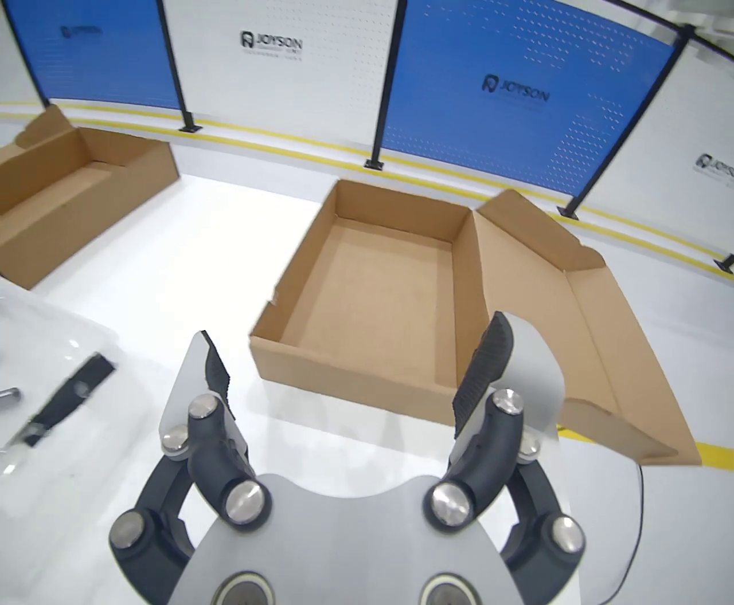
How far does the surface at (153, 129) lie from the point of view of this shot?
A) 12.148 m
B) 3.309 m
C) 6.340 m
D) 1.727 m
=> D)
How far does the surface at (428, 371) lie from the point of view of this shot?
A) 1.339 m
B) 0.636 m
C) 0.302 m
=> C)
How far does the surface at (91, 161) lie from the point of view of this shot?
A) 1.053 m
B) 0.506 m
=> B)
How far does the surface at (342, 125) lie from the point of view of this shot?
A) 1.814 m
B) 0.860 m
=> A)
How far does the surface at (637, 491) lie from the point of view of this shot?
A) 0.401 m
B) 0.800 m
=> B)
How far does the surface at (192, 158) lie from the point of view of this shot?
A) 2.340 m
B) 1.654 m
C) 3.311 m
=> B)
